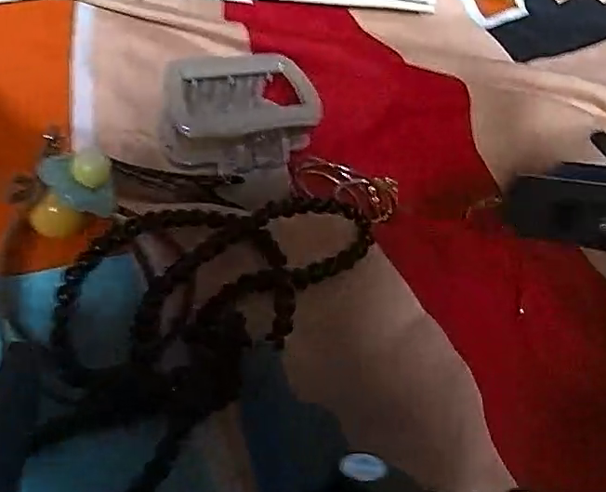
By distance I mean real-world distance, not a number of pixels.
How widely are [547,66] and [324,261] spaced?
269 mm

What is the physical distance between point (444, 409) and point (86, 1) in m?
0.222

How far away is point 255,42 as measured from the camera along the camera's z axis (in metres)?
0.247

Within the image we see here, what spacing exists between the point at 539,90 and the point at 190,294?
0.262 m

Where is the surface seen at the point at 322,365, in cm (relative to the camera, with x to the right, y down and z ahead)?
(0.7, 3.3, 16.1)

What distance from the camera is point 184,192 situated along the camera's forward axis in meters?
0.208

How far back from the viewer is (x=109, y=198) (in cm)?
15.2

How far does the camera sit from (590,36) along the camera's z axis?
0.399 m

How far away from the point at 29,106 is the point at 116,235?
89mm

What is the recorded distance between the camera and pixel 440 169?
10.65 inches

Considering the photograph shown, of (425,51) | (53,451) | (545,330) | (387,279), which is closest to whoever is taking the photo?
(53,451)

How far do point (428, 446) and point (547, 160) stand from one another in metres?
0.193

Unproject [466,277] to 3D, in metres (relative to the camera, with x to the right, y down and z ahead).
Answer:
(0.059, 0.011, 0.197)

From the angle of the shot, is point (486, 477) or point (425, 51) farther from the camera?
point (425, 51)

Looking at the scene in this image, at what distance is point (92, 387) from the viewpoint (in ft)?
0.443

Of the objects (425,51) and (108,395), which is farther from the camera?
(425,51)

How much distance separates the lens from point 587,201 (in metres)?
0.156

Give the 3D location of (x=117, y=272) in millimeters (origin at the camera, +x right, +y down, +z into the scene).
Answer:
(-52, 8, 155)

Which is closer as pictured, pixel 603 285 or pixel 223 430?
pixel 223 430

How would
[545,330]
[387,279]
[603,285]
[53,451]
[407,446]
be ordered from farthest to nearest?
[603,285] → [545,330] → [387,279] → [407,446] → [53,451]

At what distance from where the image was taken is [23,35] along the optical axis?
0.216 metres

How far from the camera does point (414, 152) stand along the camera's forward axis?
26.9 centimetres

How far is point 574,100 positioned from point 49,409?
13.44 inches
